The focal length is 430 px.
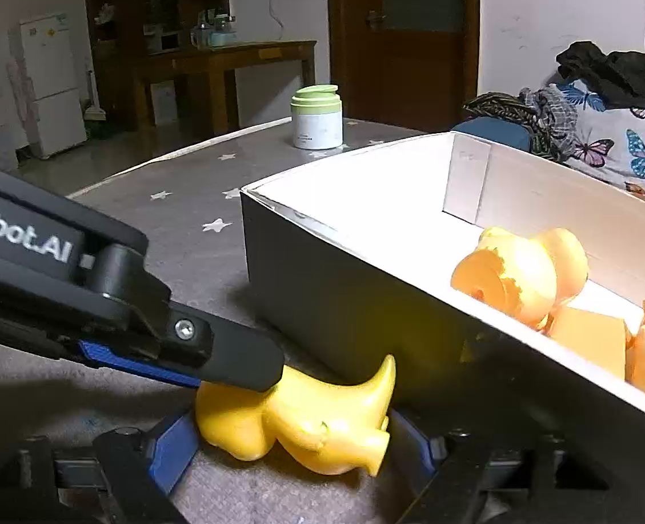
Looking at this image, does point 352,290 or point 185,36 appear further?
point 185,36

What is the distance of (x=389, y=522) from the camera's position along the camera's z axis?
127 mm

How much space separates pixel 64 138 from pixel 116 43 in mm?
1079

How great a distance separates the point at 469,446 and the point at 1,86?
15.127 ft

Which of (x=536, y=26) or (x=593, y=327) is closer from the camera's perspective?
(x=593, y=327)

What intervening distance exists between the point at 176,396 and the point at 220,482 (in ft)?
0.17

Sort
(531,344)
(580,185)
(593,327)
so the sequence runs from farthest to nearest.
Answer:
1. (580,185)
2. (593,327)
3. (531,344)

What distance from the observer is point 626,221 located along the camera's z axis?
0.22 m

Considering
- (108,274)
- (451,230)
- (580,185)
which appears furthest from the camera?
(451,230)

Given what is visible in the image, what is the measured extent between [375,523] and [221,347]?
0.273 feet

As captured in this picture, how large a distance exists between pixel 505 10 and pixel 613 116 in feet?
2.46

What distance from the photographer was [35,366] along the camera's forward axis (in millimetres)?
189

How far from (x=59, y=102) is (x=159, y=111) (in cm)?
102.1

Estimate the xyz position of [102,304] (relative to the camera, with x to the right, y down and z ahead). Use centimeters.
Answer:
(-3.7, 0.7, 6.5)

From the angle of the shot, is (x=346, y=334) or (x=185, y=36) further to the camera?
(x=185, y=36)

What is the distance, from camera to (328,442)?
0.12 metres

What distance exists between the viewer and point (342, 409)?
0.396ft

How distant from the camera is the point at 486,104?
135.8cm

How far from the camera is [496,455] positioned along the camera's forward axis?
0.08 meters

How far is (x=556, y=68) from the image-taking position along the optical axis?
60.55 inches

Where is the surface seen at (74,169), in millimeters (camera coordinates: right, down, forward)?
(-2007, -814, 3009)

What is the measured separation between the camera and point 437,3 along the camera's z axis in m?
1.91

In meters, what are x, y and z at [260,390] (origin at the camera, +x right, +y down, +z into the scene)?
(-0.018, 0.038, 0.120)
